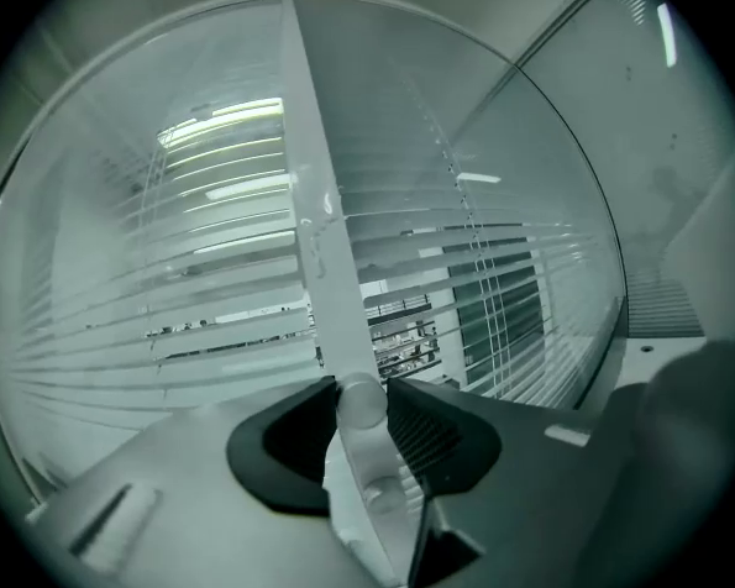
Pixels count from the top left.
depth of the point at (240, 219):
5.5 in.
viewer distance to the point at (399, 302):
7.0 in.
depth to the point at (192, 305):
4.9 in.
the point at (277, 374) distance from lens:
5.4 in.
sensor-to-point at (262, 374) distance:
5.3 in.
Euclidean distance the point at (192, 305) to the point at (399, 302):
7.4 in.
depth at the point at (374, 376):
4.5 in.
